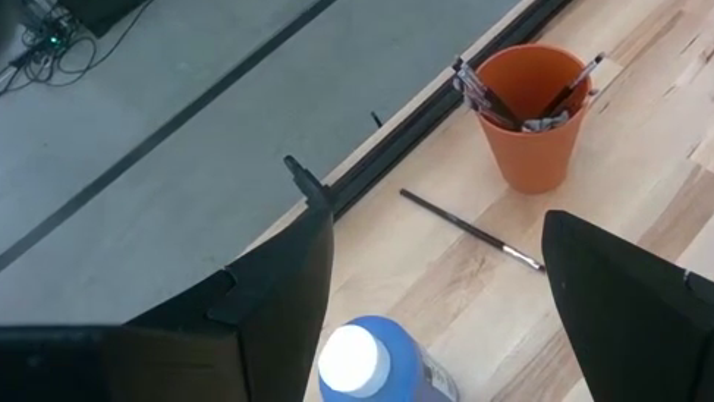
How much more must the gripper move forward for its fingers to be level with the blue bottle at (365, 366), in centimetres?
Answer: Around 5.8 cm
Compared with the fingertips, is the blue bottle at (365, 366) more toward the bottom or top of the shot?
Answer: Bottom
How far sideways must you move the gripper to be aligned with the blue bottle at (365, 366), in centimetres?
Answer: Left 2.7 cm
